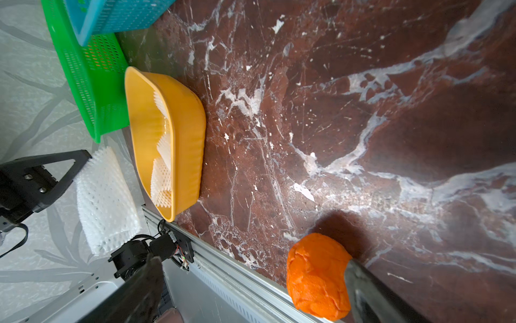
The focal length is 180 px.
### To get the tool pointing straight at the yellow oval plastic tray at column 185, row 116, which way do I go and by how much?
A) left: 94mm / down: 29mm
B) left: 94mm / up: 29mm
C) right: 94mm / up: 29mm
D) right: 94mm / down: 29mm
B

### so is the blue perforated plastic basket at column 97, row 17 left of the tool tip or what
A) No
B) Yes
B

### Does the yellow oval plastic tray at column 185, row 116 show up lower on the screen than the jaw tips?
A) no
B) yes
A

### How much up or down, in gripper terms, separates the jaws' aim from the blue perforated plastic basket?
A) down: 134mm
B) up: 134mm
B

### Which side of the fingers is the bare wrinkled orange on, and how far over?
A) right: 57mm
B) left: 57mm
A

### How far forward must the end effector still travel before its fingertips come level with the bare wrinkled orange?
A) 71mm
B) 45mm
B

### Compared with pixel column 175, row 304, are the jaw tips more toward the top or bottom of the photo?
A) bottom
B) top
B

